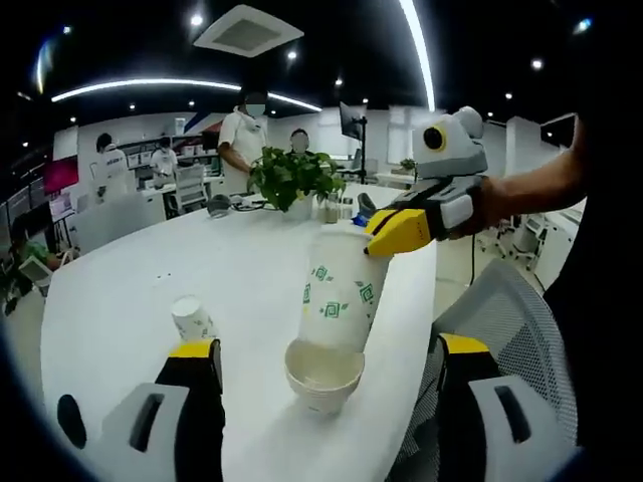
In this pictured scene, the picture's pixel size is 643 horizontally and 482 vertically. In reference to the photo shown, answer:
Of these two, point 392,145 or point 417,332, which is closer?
point 417,332

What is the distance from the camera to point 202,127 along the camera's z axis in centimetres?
457.6

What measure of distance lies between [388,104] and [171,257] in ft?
20.268

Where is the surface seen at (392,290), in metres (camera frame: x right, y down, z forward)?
(0.146, 0.110, 0.445)

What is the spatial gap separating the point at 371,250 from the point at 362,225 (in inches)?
27.64

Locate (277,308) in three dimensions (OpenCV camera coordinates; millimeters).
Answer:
(-93, 130, 385)

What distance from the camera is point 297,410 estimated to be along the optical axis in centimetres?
20.0

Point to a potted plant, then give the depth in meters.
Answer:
[293,178], 0.764 meters

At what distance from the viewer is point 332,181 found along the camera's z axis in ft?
2.646

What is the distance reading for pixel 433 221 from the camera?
146 mm

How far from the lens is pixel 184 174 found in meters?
2.414

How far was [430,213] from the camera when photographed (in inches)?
5.68

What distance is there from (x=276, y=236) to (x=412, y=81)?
4822 millimetres

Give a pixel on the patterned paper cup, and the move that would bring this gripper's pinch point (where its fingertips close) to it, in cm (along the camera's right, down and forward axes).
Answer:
(338, 293), offset (1.1, -1.4, 2.0)

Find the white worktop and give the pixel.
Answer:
(131, 291)

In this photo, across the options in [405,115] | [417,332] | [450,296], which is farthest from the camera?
[405,115]

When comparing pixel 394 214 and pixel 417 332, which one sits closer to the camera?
pixel 394 214

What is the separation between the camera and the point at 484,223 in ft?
0.670

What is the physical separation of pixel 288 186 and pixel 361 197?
30.2 centimetres

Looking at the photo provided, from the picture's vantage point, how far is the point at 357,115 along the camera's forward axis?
84.11 inches
